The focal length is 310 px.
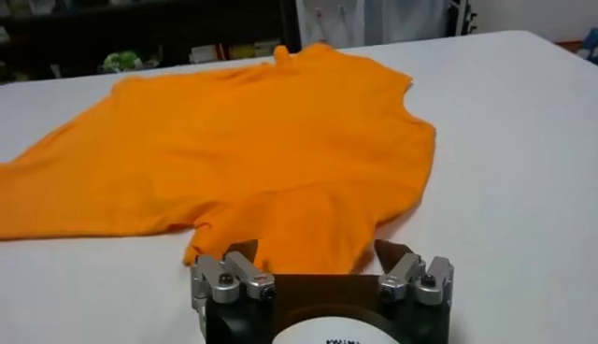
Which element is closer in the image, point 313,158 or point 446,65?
point 313,158

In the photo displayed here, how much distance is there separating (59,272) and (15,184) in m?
0.18

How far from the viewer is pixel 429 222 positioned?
253 mm

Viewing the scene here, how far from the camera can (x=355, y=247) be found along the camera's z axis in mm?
222

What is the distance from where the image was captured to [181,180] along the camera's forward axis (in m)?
0.33

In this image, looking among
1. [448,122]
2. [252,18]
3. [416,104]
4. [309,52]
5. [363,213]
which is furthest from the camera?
[252,18]

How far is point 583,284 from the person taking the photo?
19.7cm

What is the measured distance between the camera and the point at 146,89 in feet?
1.90

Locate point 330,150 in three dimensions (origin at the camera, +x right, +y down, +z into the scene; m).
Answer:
(0.031, -0.027, 0.343)

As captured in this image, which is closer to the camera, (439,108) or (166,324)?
(166,324)

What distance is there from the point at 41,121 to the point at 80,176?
27.5 cm

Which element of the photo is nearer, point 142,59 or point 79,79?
point 79,79

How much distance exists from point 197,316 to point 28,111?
63.2 centimetres

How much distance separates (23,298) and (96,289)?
0.186 feet

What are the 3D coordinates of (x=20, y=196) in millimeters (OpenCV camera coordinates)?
(-311, 23, 339)

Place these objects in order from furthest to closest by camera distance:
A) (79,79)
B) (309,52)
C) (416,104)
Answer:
(79,79) → (309,52) → (416,104)

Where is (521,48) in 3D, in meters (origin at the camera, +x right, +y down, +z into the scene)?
(0.369, -0.214, 0.516)

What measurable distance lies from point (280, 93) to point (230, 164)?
0.18 m

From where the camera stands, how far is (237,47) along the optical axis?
5.729ft

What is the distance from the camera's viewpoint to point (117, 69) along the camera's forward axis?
1702 mm

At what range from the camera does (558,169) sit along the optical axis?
0.28 metres

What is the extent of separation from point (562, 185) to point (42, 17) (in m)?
2.21

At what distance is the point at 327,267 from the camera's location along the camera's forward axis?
0.22m
